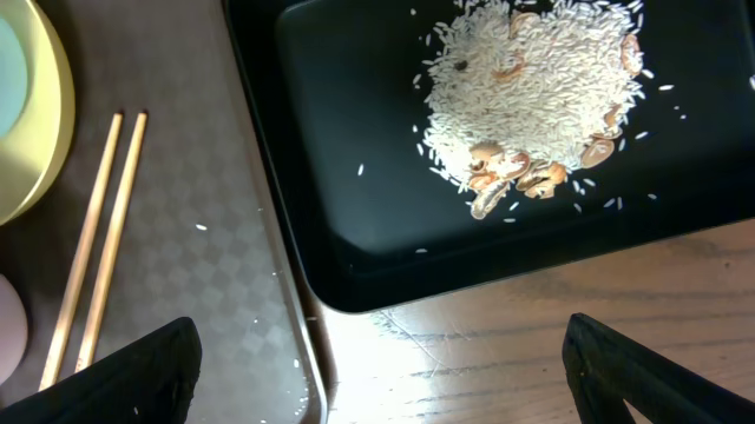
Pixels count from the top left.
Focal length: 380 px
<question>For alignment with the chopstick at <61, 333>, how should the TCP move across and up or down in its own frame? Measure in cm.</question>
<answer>left by 21 cm and down by 11 cm</answer>
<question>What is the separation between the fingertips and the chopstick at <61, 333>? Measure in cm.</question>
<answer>roughly 27 cm</answer>
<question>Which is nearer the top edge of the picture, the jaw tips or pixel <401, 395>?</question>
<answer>the jaw tips</answer>
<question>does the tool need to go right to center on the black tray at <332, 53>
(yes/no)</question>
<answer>no</answer>
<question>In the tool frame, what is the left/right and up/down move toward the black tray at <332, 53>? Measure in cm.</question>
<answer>left by 3 cm and up by 6 cm</answer>
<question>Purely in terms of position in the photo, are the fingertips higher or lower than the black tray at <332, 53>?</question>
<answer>lower</answer>
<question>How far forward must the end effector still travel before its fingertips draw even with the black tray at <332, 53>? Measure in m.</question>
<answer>roughly 0.17 m</answer>
